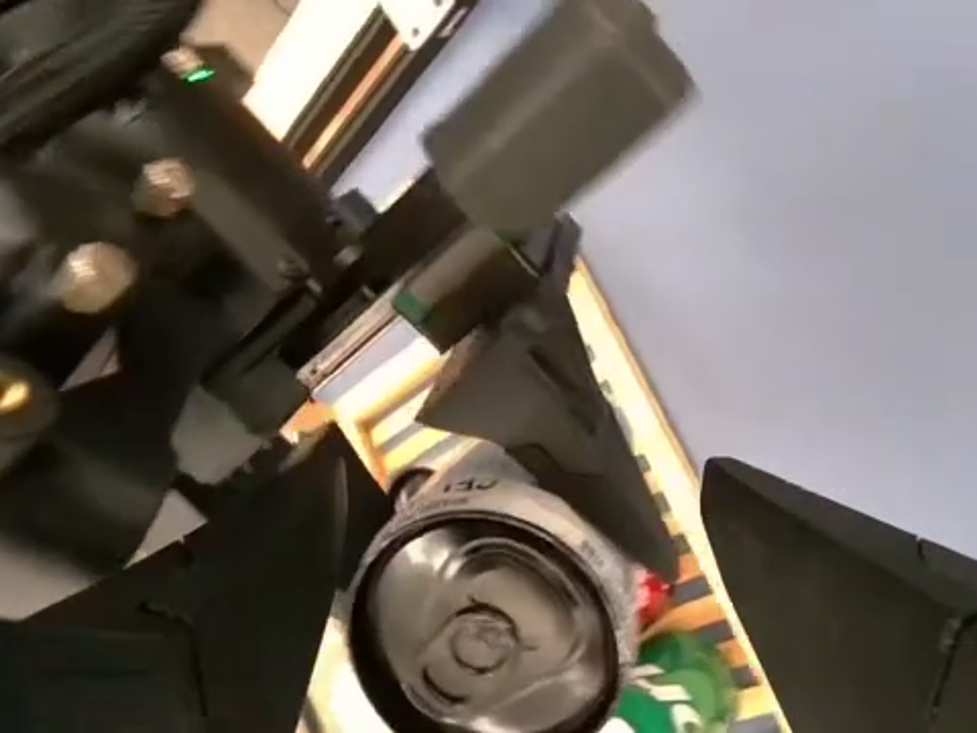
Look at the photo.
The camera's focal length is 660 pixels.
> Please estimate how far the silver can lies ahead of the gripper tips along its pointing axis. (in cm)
0.5 cm
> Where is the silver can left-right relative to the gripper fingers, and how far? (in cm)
0.4 cm to the left
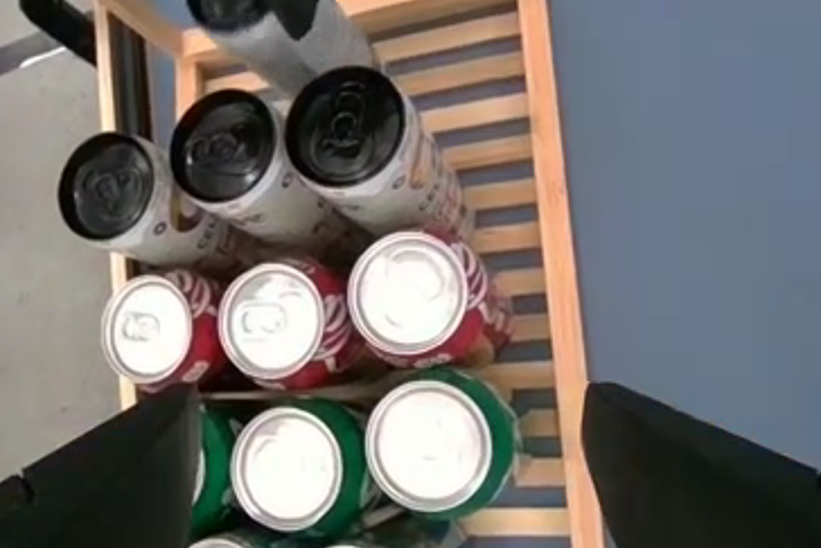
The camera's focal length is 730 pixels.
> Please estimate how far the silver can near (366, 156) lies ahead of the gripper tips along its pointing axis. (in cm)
20.8 cm
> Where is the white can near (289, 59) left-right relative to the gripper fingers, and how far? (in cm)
2.7 cm to the left
